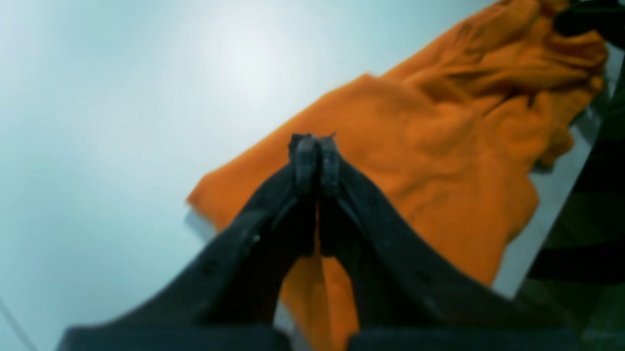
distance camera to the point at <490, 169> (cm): 21
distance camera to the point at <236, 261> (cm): 6
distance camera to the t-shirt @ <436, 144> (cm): 20
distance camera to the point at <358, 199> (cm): 8
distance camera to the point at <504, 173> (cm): 21
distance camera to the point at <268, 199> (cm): 8
